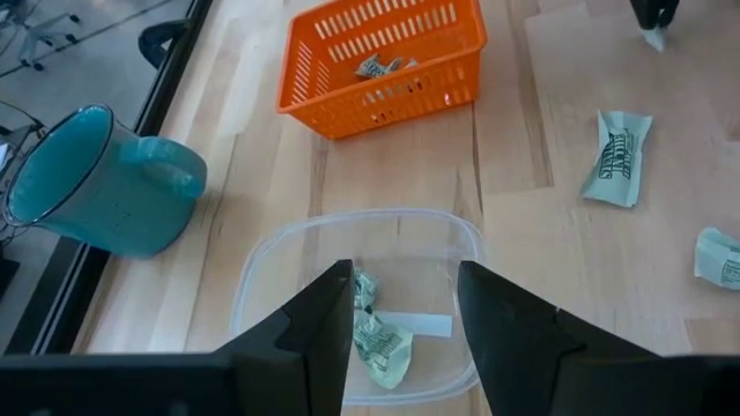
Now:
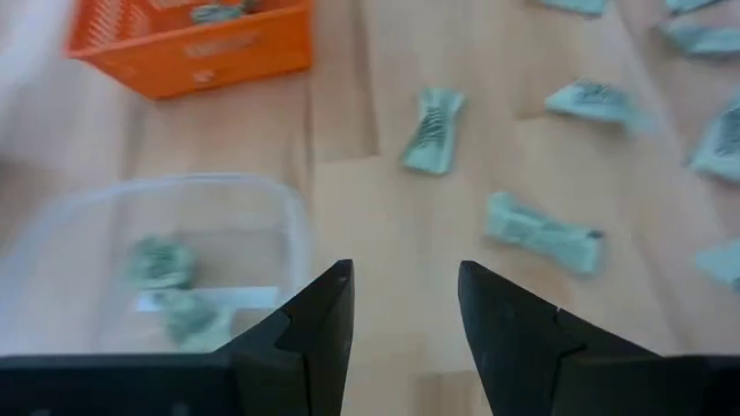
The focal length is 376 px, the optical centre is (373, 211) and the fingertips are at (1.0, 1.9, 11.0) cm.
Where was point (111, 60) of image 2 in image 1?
[308, 112]
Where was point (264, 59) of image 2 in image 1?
[432, 98]
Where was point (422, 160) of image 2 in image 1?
[607, 192]
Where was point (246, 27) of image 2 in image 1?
[420, 72]
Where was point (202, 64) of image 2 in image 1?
[379, 107]
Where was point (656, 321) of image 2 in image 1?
out of view
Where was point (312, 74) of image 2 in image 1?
[477, 107]
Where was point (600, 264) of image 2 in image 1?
out of view
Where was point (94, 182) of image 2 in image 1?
[290, 213]
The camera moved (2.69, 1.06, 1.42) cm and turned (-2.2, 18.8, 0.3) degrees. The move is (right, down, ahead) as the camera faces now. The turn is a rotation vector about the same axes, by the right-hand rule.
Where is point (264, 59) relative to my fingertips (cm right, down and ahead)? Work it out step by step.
Same point in image 1: (432, 98)
Lens distortion: small
With the camera's turn undone = (432, 98) rotated by (2.2, -18.8, -0.3) degrees = (307, 82)
Parallax in x = 307 - 264 = 43 px
Pixels from centre = 307 - 373 = -66 px
Depth = (focal length * move right - pixels from centre * move ahead) / parallax = (376 * 2.69 - (-66) * 1.42) / 43 = (1011.44 - (-93.72)) / 43 = 1105.16 / 43 = 25.7 cm
Right of the camera: about -7.5 cm
Down from the camera: about -10.5 cm
From the fingertips = (right, down, depth) - fingertips = (-7.5, -10.5, 25.7) - (1.0, 1.9, 11.0) = (-8.5, -12.4, 14.7) cm
Is that point where the fingertips would close? no
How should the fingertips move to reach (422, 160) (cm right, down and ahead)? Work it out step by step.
Same point in image 1: (607, 192)
Lens distortion: small
With the camera's turn undone = (607, 192) rotated by (2.2, -18.8, -0.3) degrees = (461, 180)
Parallax in x = 461 - 422 = 39 px
Pixels from centre = 461 - 373 = 88 px
Depth = (focal length * move right - pixels from centre * move ahead) / parallax = (376 * 2.69 - 88 * 1.42) / 39 = (1011.44 - 124.96) / 39 = 886.48 / 39 = 22.7 cm
Right of the camera = (x - centre x) * depth / focal length = (422 - 373) * 22.7 / 376 = 3.0 cm
Down from the camera = (y - centre y) * depth / focal length = (160 - 211) * 22.7 / 376 = -3.1 cm
From the fingertips = (right, down, depth) - fingertips = (3.0, -3.1, 22.7) - (1.0, 1.9, 11.0) = (2.0, -5.0, 11.7) cm
Is that point where the fingertips would close? no
